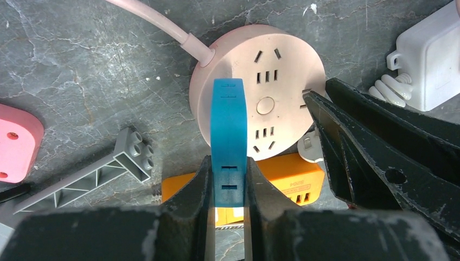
- 3D dist the blue plug at (229, 131) to the white adapter at (428, 60): 19cm
- the blue plug at (229, 131) measured length: 7cm
- depth order the white adapter at (428, 60) vs the blue plug at (229, 131) - farther: the white adapter
